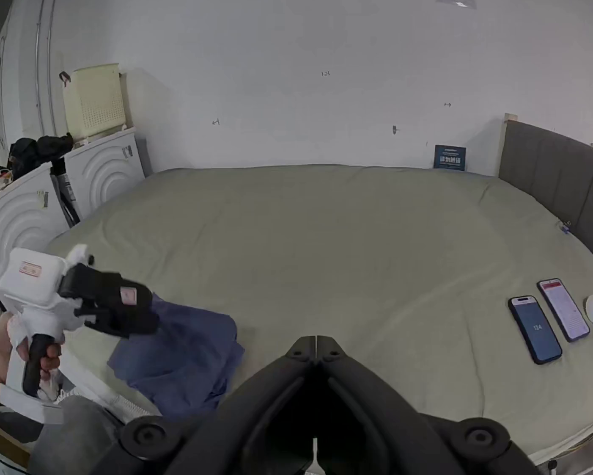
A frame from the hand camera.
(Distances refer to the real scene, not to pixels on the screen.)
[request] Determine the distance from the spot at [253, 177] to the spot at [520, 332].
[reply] ~105.1 centimeters
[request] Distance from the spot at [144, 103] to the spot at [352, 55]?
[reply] ~135.7 centimeters
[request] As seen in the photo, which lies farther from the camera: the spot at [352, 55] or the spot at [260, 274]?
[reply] the spot at [352, 55]
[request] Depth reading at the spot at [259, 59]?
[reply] ~100.7 centimeters
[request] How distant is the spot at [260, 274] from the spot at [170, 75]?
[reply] ~144.0 centimeters
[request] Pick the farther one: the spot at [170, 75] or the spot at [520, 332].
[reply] the spot at [170, 75]
